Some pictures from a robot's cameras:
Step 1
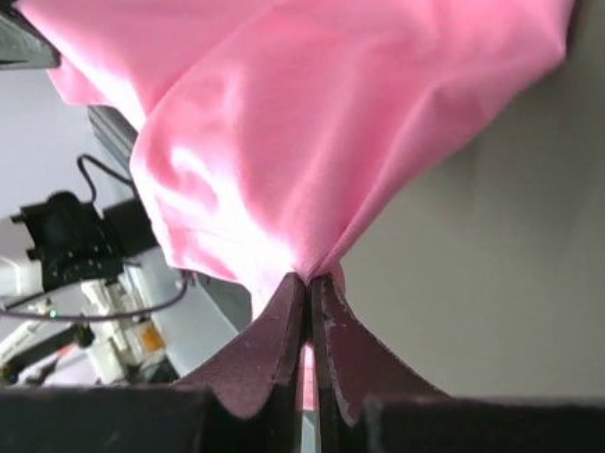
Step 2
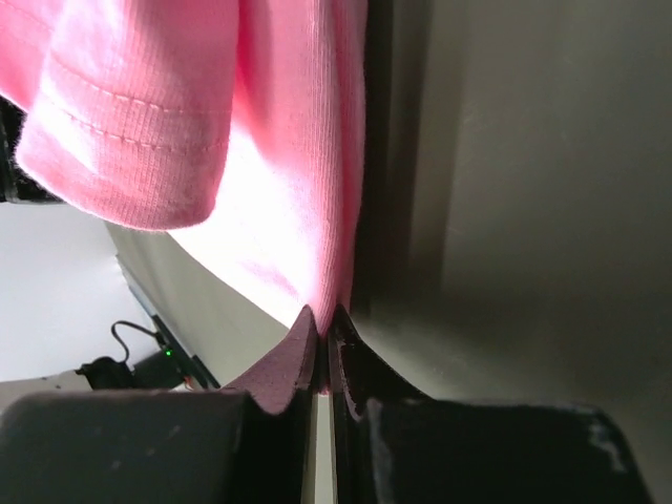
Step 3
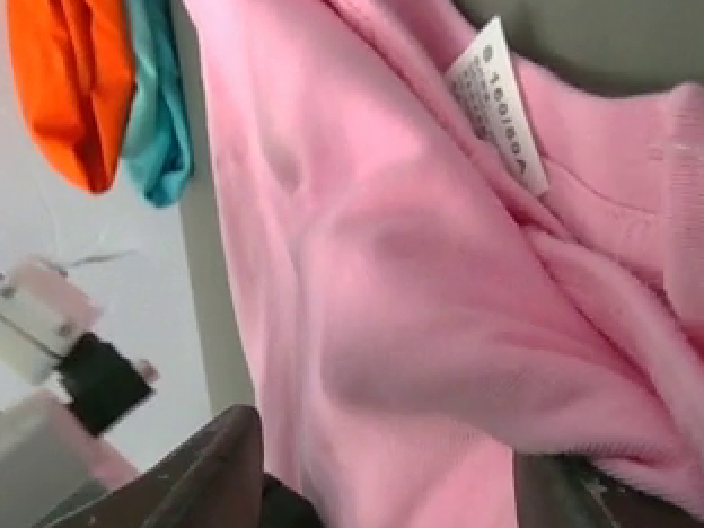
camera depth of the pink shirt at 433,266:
14.5 centimeters
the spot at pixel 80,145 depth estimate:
59.9 centimeters
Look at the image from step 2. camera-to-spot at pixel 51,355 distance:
82.9 centimeters
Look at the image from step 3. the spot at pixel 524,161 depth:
14.7 centimeters
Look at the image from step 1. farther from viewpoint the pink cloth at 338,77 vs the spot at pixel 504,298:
the spot at pixel 504,298
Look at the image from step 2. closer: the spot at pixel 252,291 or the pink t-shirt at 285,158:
the pink t-shirt at 285,158
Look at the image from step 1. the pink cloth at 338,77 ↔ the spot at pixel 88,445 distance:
15.6 centimeters
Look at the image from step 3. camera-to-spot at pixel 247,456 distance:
12.8 centimeters
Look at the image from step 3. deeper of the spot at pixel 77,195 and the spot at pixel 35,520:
the spot at pixel 77,195
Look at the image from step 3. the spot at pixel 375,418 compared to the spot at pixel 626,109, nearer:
the spot at pixel 626,109
